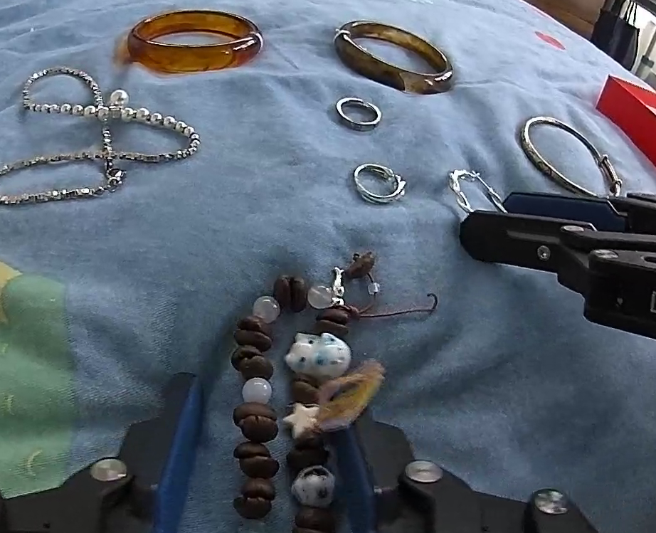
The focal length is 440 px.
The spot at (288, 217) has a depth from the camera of 6 inches.
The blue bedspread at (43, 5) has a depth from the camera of 10 inches.
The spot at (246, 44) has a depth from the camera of 8 inches.
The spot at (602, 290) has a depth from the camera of 4 inches.
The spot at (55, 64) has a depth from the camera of 7 inches.
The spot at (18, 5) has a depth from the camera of 9 inches.
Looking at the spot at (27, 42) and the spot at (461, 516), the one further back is the spot at (27, 42).
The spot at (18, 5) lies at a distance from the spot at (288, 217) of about 12 inches.
